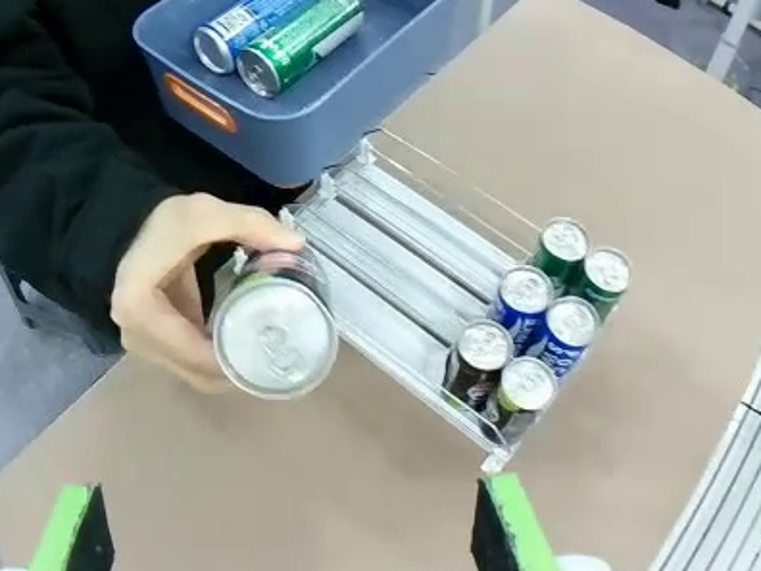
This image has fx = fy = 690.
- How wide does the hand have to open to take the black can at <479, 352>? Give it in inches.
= 1.9
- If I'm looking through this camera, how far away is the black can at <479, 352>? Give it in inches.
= 24.4
